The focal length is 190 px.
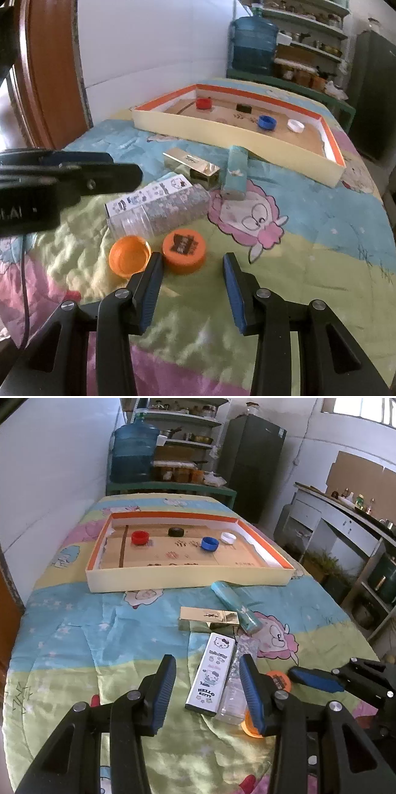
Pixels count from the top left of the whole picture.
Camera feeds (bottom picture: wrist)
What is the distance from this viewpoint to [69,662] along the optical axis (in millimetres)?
132

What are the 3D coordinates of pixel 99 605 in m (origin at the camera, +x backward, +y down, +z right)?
(-0.188, 0.009, -0.110)

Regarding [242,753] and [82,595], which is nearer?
[242,753]

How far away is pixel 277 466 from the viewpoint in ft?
5.99

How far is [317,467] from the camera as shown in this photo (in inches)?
53.97

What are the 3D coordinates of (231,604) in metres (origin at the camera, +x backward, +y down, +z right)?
(-0.215, 0.010, 0.038)

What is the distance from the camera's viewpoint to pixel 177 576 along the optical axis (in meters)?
0.22

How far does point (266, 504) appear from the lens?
7.090ft

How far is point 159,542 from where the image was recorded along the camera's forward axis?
0.30m

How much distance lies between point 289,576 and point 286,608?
67 millimetres

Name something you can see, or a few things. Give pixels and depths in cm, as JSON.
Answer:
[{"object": "tray", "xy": [186, 581], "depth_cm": 23.0}, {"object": "white Hello Kitty box", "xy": [212, 673], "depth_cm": 14.3}]

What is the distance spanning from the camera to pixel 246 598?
23.8 cm

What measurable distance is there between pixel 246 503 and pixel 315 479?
0.92 meters

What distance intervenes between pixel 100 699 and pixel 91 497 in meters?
0.66

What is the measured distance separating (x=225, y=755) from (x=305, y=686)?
0.353 ft

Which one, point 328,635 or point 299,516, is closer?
point 328,635

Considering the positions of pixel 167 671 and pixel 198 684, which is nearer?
pixel 167 671

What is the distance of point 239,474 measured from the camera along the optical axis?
1.77 m
